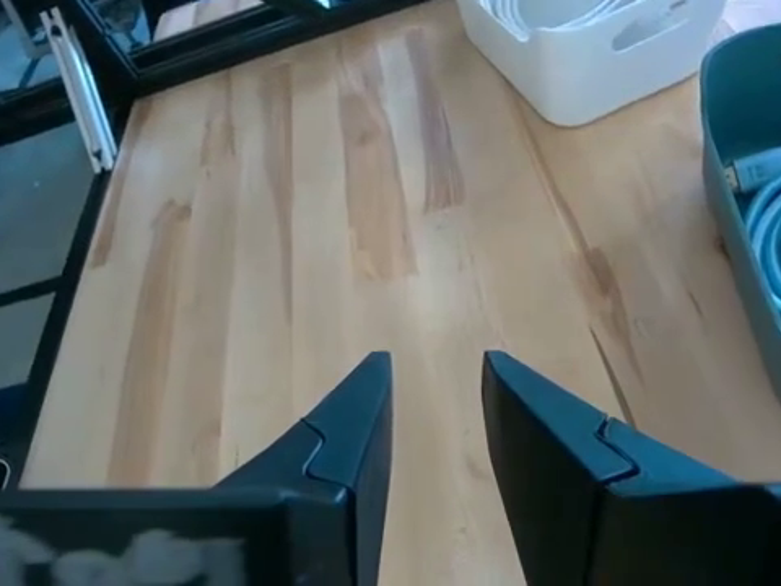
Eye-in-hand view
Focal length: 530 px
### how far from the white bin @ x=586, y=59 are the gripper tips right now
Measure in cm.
29.5 cm

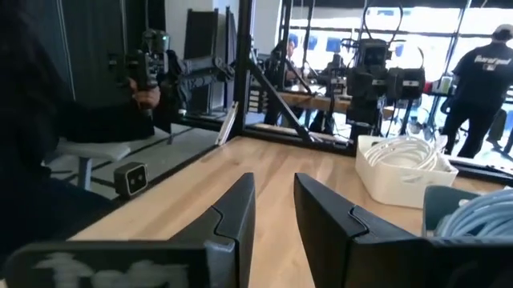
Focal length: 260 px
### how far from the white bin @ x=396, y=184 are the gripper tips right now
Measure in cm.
43.8 cm

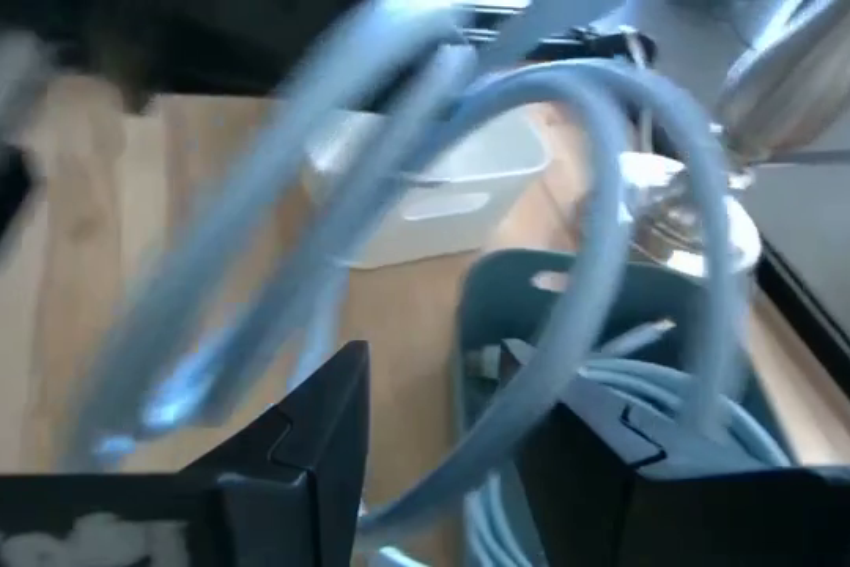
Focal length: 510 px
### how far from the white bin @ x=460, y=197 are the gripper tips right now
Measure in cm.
19.9 cm

